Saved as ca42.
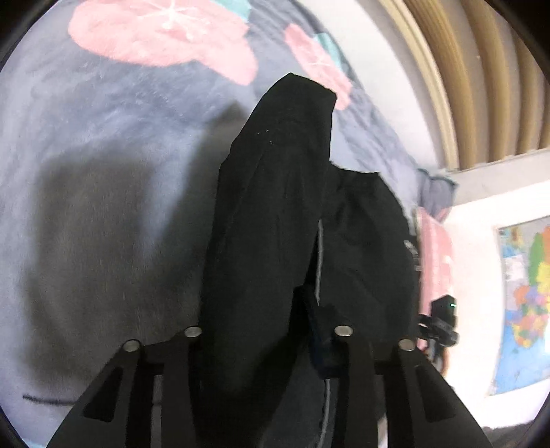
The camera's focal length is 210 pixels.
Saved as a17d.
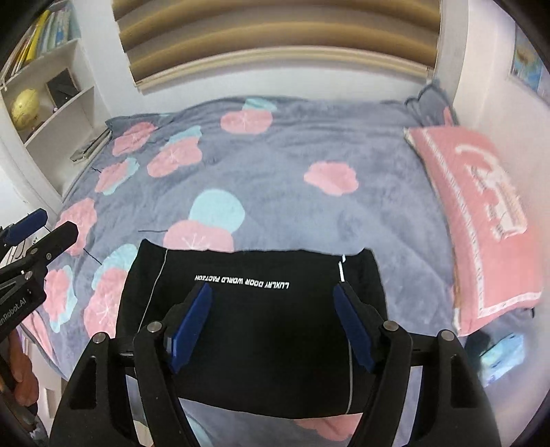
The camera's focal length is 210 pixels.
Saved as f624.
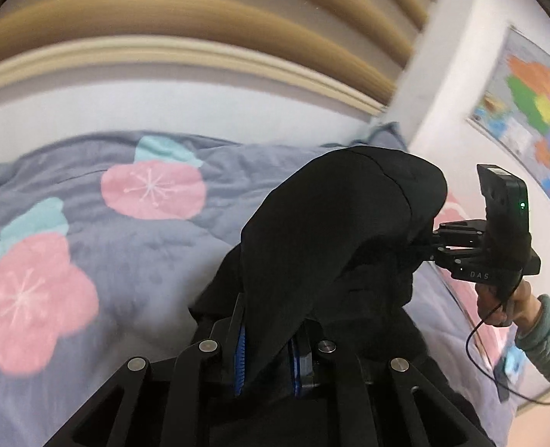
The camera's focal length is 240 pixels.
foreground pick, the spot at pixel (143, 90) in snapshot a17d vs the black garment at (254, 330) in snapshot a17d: the black garment at (254, 330) in snapshot a17d
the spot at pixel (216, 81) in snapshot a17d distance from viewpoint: 0.730 m
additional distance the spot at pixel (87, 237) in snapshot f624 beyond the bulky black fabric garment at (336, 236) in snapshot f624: 0.179 m
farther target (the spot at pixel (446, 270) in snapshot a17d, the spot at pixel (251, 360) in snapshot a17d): the spot at pixel (446, 270) in snapshot a17d
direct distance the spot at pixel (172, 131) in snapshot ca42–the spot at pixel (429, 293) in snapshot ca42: 0.762 m
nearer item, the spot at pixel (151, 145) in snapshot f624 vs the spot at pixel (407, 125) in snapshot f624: the spot at pixel (151, 145) in snapshot f624
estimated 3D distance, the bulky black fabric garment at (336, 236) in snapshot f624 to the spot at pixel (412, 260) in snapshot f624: 0.168 m
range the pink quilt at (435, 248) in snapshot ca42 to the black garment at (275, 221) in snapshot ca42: 0.733 m
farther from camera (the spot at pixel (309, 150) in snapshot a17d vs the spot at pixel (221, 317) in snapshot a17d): the spot at pixel (309, 150) in snapshot a17d
